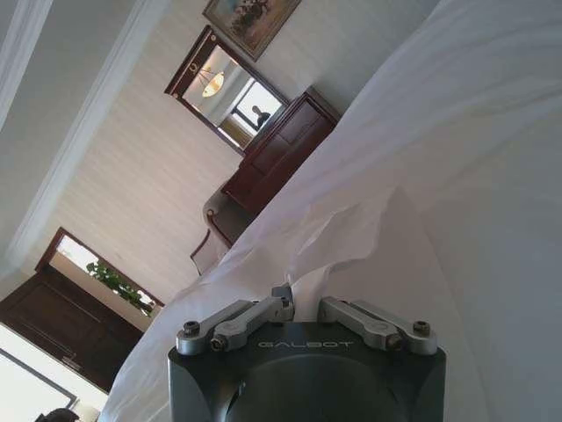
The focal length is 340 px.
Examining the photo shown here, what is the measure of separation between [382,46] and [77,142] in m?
3.236

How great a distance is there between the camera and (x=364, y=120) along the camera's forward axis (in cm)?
46.4

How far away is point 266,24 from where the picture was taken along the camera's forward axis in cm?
296.1

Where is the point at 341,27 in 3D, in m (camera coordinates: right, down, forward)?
(0.533, -1.556, 2.884)

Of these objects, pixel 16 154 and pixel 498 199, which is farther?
pixel 16 154

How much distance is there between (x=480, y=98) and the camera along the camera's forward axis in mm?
356

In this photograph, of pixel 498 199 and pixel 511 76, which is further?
pixel 511 76

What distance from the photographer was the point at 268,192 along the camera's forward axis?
3074 mm

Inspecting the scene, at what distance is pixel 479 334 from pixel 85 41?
343.1cm

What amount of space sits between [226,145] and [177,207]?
0.960 meters

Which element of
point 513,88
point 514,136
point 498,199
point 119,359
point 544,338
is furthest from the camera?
point 119,359

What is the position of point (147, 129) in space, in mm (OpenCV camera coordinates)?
(-1347, -858, 3557)

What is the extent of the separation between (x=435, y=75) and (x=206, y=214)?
2711 mm

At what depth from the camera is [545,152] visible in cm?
27.5

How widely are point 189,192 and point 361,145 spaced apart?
354.0 centimetres

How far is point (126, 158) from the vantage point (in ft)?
12.254

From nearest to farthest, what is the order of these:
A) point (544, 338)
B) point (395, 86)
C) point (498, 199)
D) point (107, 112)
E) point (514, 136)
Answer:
point (544, 338)
point (498, 199)
point (514, 136)
point (395, 86)
point (107, 112)

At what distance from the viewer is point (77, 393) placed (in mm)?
4360

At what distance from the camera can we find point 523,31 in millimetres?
403

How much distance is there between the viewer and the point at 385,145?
0.390m

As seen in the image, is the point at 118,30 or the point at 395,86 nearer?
the point at 395,86

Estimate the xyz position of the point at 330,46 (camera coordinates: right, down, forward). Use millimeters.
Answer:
(454, -1433, 2956)

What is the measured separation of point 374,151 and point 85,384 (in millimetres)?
5113
